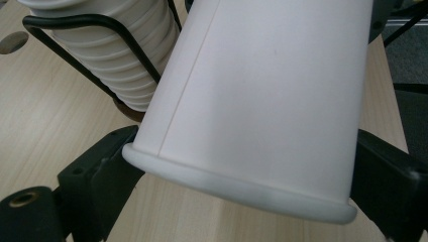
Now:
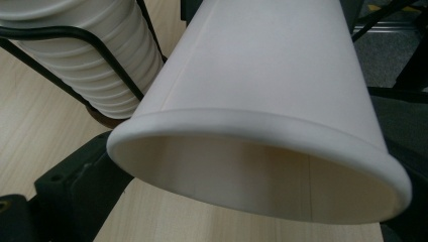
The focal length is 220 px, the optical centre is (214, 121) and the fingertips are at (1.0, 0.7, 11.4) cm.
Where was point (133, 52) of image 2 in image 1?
[159, 43]
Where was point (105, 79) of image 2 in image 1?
[131, 69]
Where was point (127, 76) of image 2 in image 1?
[152, 67]
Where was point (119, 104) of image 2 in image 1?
[144, 96]
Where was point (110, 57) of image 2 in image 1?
[136, 48]
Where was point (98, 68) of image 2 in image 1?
[124, 58]
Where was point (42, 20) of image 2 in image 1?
[73, 8]
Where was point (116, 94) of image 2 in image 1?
[141, 86]
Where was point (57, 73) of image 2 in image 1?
[86, 64]
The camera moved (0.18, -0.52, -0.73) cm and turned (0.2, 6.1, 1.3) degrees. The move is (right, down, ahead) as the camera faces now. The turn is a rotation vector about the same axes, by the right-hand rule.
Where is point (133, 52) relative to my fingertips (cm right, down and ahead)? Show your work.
In image 1: (159, 43)
Lens distortion: small
With the camera's turn undone = (159, 43) rotated by (-0.2, -6.1, -1.3) degrees = (132, 43)
Disparity in y = 43 − 52 = -9 px, too small to triangulate
Depth by eye ≈ 17.2 cm
Right of the camera = (x − centre x) × depth / focal length = (133 − 214) × 17.2 / 220 = -6.3 cm
Down from the camera = (y − centre y) × depth / focal length = (52 − 121) × 17.2 / 220 = -5.4 cm
From the fingertips = (right, down, depth) − fingertips = (-6.3, -5.4, 17.2) − (1.0, 0.7, 11.4) = (-7.3, -6.1, 5.8) cm
Between the fingers? no
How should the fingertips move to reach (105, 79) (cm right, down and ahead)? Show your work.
In image 1: (131, 69)
Lens distortion: small
With the camera's turn undone = (131, 69) rotated by (-0.2, -6.1, -1.3) degrees = (102, 70)
Disparity in y = 70 − 79 = -9 px, too small to triangulate
Depth by eye ≈ 17.4 cm
Right of the camera = (x − centre x) × depth / focal length = (105 − 214) × 17.4 / 220 = -8.6 cm
Down from the camera = (y − centre y) × depth / focal length = (79 − 121) × 17.4 / 220 = -3.3 cm
From the fingertips = (right, down, depth) − fingertips = (-8.6, -3.3, 17.4) − (1.0, 0.7, 11.4) = (-9.6, -4.0, 6.0) cm
Between the fingers? no
